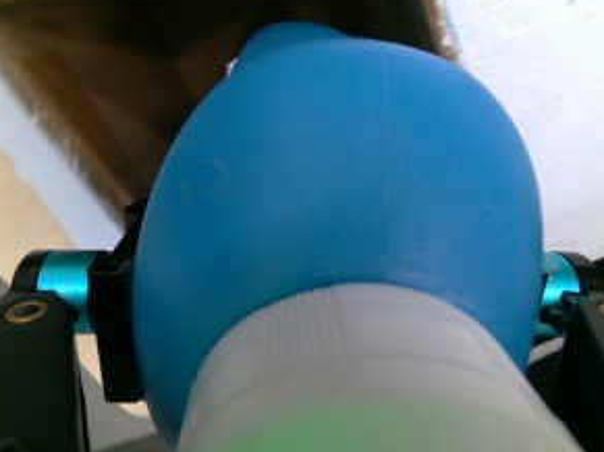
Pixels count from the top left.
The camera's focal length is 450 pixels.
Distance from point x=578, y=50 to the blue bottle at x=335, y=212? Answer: 26.5 cm
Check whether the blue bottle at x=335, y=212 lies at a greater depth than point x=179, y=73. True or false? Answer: false
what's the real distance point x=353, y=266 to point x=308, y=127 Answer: 2.6 cm
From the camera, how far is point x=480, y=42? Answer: 26.6 cm
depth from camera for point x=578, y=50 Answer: 27.3 cm
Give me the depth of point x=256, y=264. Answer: 7.7 cm
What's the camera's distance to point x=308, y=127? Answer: 8.1 cm
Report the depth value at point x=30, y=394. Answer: 6.1 cm
